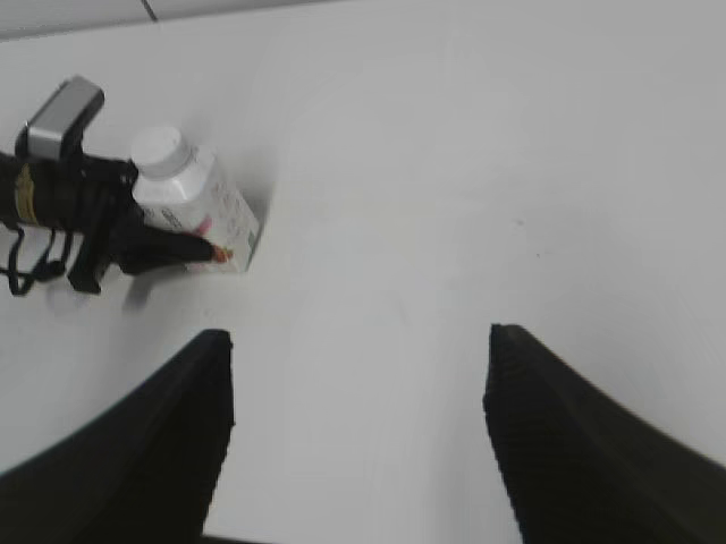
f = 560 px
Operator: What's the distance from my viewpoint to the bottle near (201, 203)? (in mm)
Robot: It's 407 mm away.
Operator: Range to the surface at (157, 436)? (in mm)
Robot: 81 mm from the camera.
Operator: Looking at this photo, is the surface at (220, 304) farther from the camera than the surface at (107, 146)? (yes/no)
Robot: no
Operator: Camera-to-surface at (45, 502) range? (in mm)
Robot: 63 mm, roughly.
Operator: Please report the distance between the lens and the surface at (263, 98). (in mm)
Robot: The camera is 594 mm from the surface at (263, 98).
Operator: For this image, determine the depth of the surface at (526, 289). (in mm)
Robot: It's roughly 398 mm from the lens.
